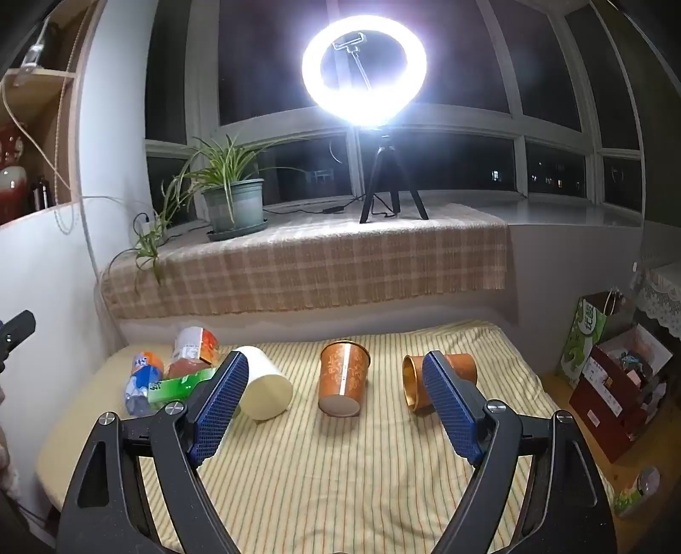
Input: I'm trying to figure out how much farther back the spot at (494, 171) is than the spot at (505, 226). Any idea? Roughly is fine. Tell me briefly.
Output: The spot at (494, 171) is farther from the camera than the spot at (505, 226) by 669 millimeters.
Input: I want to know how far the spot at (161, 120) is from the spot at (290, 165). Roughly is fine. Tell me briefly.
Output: distance from the spot at (161, 120) to the spot at (290, 165) is roughly 662 millimeters
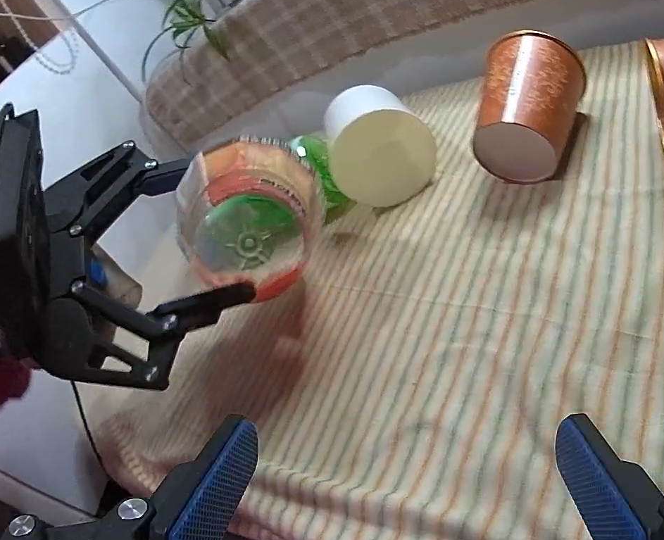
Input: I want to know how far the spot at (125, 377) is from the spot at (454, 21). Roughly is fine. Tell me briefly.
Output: distance from the spot at (125, 377) to the spot at (454, 21) is roughly 405 millimeters
